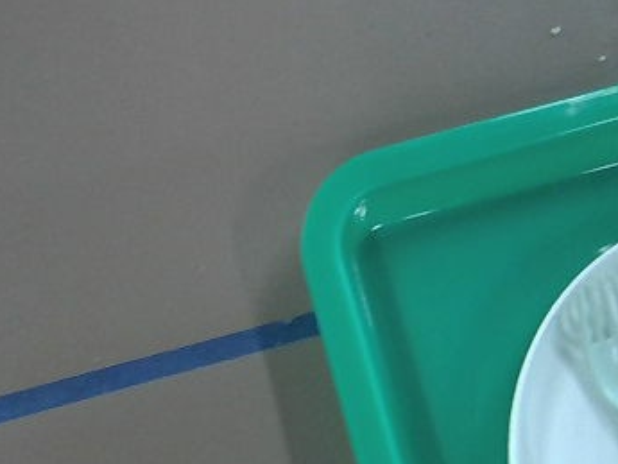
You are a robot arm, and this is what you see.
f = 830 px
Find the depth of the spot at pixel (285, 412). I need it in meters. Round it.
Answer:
0.33 meters, roughly.
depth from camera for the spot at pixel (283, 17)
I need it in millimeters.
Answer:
Estimated at 363 millimeters.
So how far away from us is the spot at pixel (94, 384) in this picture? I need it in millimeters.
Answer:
Close to 323 millimeters.
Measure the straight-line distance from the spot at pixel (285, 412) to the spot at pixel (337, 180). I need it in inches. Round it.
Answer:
It comes to 4 inches.
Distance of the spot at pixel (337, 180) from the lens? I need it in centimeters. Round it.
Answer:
About 31 centimeters from the camera.
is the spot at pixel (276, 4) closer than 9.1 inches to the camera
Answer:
no
